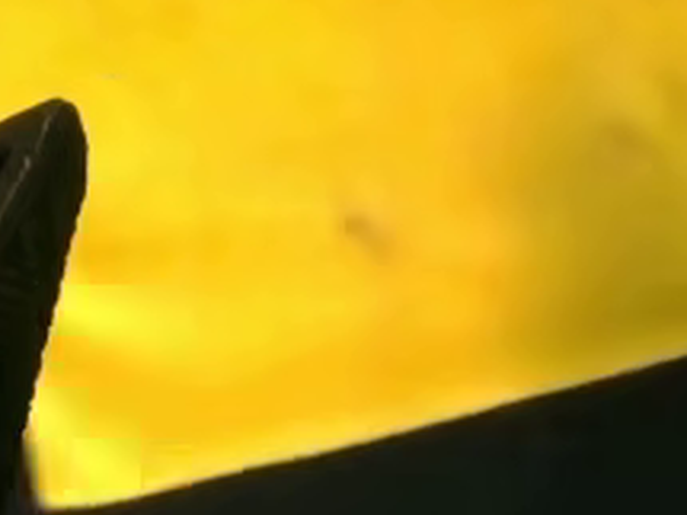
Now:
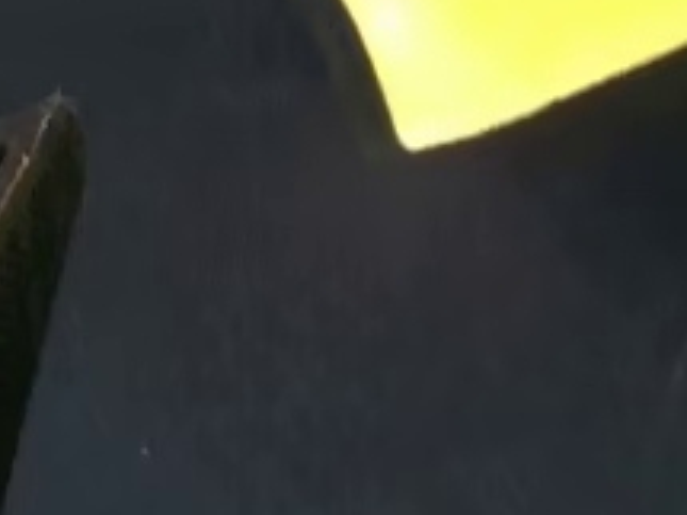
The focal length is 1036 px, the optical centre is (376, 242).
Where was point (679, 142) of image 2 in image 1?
out of view
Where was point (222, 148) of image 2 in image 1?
out of view
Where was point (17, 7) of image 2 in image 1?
out of view
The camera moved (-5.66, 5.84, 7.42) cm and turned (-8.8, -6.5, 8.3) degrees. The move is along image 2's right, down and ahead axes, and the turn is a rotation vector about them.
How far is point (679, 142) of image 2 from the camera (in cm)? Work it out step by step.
In image 1: out of view, so can't triangulate
Estimated depth ~ 21.9 cm
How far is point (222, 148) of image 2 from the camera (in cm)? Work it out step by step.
In image 1: out of view, so can't triangulate
Estimated depth ~ 24.0 cm
